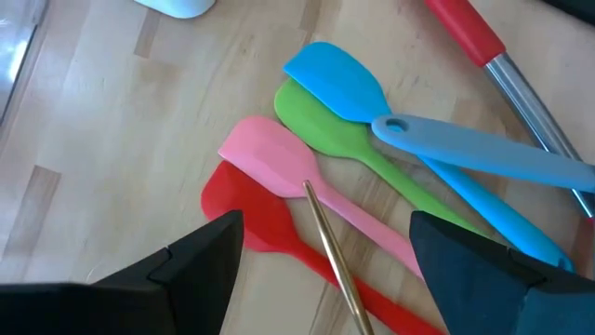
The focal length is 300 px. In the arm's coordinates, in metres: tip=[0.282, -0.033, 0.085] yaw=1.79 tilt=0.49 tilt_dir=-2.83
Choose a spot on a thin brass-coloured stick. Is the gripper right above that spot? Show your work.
Thin brass-coloured stick: at (331, 243)
Spot straight below the gripper: (323, 219)
Gap right in the picture ≈ 0.004 m
Gap up in the picture ≈ -0.014 m
Picture right, in the arm's axes = (cos(yaw), sin(yaw)) = (cos(1.79), sin(1.79)) = (-0.217, 0.976)
Picture up, in the arm's axes = (-sin(yaw), cos(yaw)) = (-0.976, -0.217)
Move = gap right × picture right + gap up × picture up = 0.004 × (-0.217, 0.976) + (-0.014) × (-0.976, -0.217) = (0.013, 0.007) m
Target = tip + move = (0.282, -0.033) + (0.013, 0.007) = (0.295, -0.026) m
Length of the move = √(0.013² + 0.007²) = 0.015 m
Lined up (within 0.02 m)? 0.015 < 0.02, so yes
